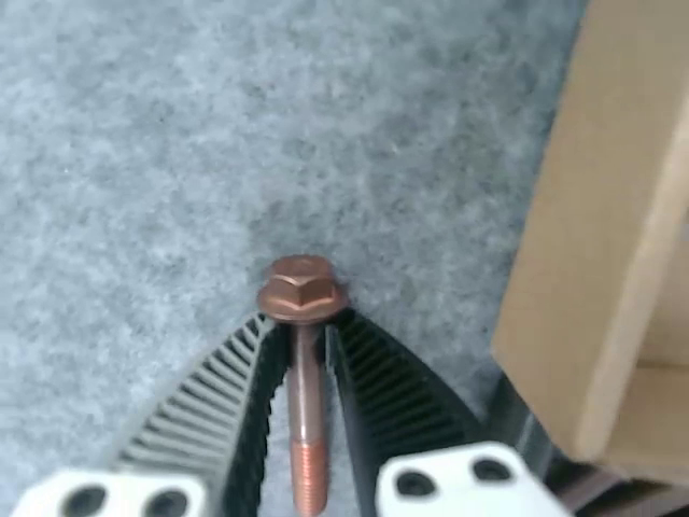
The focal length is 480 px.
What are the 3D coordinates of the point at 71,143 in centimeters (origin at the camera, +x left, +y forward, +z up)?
(5.8, 10.4, 2.5)

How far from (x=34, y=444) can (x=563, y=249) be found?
0.457 feet

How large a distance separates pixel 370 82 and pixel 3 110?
0.254 feet

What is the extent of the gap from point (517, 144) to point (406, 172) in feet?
0.084

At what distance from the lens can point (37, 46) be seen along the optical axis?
3.87 inches

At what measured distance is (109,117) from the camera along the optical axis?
103mm

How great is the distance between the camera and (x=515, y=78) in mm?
105

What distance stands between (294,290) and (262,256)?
0.012 metres

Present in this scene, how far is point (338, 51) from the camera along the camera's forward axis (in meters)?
0.100

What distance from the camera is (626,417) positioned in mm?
100

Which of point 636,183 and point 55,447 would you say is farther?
point 55,447

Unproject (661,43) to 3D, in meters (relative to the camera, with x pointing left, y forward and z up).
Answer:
(-0.049, 0.075, 0.034)

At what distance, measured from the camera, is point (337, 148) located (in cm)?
10.6

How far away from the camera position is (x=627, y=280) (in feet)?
0.247

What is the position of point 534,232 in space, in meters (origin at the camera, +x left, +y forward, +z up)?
(-0.042, 0.108, 0.006)

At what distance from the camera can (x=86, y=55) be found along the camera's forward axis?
0.099 meters

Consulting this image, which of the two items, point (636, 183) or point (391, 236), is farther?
point (391, 236)

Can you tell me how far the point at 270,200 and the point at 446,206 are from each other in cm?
4.0

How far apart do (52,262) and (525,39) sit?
0.116 m

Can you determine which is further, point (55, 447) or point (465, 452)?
point (55, 447)

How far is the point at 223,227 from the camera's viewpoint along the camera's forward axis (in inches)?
4.38
